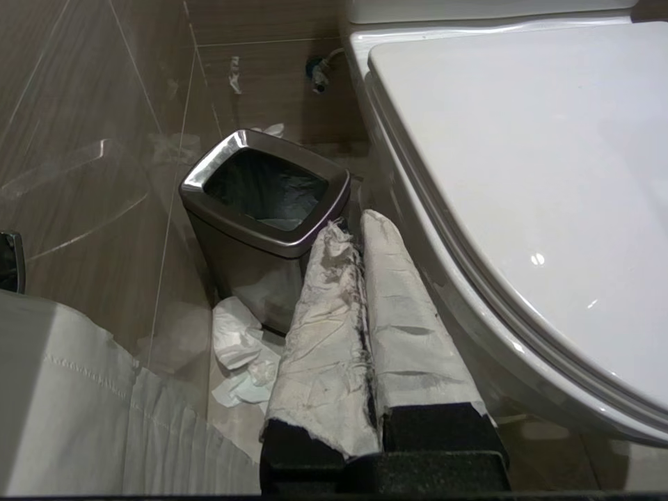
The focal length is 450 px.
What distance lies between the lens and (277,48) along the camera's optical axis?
893 mm

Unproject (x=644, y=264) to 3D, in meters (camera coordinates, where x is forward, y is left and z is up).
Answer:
(0.380, -0.256, -0.012)

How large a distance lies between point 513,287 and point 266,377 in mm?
467

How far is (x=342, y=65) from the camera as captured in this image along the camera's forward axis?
0.909 meters

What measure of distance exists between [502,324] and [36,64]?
0.404 metres

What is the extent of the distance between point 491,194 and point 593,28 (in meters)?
0.323

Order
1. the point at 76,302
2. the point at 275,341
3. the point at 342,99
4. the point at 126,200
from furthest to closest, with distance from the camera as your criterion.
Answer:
the point at 342,99 → the point at 275,341 → the point at 126,200 → the point at 76,302

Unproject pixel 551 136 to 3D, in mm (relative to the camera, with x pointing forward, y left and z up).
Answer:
(460, -217, 114)

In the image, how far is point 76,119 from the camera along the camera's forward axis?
0.357 metres

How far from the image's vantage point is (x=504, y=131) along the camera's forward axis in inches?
18.24

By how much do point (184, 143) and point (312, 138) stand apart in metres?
0.411

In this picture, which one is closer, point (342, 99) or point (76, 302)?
point (76, 302)

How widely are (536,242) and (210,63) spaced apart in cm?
76.0

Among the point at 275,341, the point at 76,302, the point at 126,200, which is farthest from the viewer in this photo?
the point at 275,341

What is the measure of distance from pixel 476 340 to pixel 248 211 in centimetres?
45.7

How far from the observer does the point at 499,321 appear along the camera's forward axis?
15.03 inches

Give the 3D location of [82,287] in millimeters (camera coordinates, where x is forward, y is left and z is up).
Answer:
(339, 195, -29)

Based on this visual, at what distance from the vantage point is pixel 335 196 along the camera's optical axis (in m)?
0.622

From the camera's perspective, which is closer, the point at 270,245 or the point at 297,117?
the point at 270,245

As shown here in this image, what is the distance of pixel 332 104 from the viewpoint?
0.999 meters

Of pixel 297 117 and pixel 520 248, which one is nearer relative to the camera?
pixel 520 248

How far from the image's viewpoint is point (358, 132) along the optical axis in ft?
3.511

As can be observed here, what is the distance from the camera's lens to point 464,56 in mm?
531
